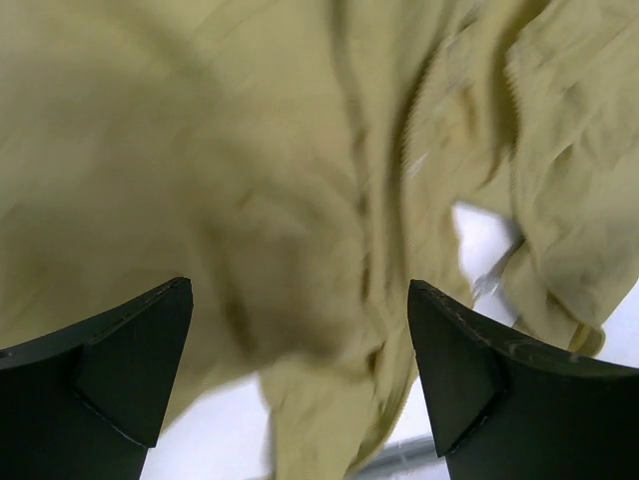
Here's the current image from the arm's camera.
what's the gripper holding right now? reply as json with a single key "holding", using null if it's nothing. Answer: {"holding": null}
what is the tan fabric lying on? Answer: a white surface
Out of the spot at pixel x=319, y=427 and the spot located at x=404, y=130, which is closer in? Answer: the spot located at x=404, y=130
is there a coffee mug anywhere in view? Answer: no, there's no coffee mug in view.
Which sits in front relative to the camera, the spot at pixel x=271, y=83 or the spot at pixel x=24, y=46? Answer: the spot at pixel x=24, y=46
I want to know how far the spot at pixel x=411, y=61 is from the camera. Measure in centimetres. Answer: 20.1 cm
